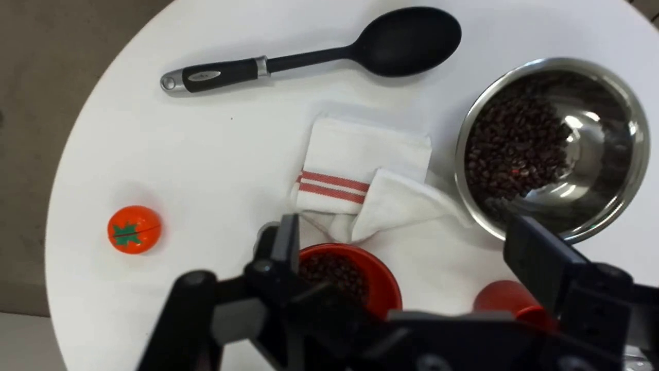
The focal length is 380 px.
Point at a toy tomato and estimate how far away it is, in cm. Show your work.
Position in the image: (134, 225)
Opposite edges: (134, 205), (134, 253)
Size in the image = 253 - 205 = 48 px
Actual size ≈ 5.8 cm
Distance = focal length * actual size / size in the image = 380 * 5.8 / 48 = 45.9 cm
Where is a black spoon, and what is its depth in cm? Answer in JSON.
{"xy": [408, 40], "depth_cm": 41.7}
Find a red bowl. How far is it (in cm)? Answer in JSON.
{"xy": [385, 299], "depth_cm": 46.9}
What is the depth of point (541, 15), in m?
0.433
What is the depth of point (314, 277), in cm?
47.3
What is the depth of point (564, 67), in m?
0.368
